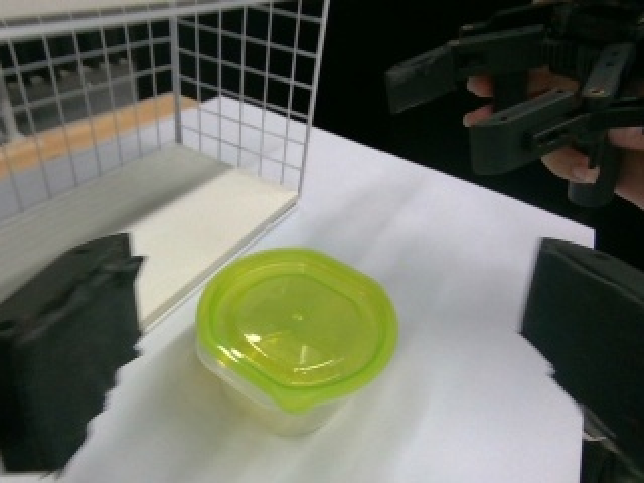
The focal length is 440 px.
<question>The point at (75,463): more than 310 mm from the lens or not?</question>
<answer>no</answer>
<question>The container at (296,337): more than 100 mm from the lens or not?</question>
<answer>yes</answer>
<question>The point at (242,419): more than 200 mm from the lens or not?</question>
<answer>yes</answer>
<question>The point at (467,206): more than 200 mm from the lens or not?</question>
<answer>yes</answer>
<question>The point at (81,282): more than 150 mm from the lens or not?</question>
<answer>no</answer>
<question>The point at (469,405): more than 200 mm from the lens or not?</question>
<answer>yes</answer>
